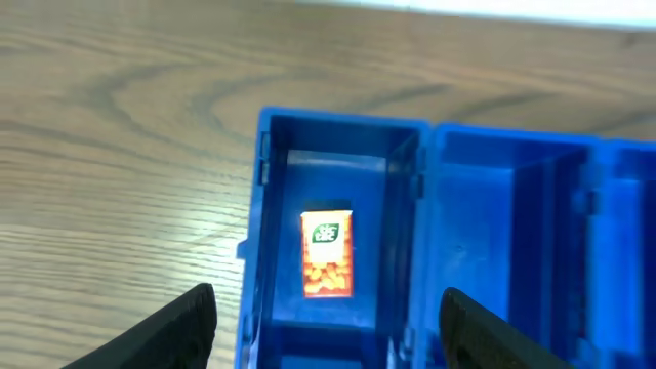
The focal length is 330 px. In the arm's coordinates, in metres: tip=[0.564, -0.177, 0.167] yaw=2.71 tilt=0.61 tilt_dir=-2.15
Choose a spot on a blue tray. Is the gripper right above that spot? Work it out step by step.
Blue tray: pixel (511, 205)
Where the gripper would land: (313, 264)
Error right in the picture ≈ 0.152 m
Error up in the picture ≈ 0.045 m
Picture right, in the arm's axes = (cos(yaw), sin(yaw)) = (cos(2.71), sin(2.71)) = (-0.908, 0.418)
Picture up, in the arm's axes = (-sin(yaw), cos(yaw)) = (-0.418, -0.908)
Move = error right × picture right + error up × picture up = 0.152 × (-0.908, 0.418) + 0.045 × (-0.418, -0.908) = (-0.157, 0.023) m
Target = tip + move = (0.564, -0.177) + (-0.157, 0.023) = (0.407, -0.154) m
Distance to move = √((-0.157)² + 0.023²) = 0.159 m
Lined up (within 0.02 m)? 0.159 ≥ 0.02, so no
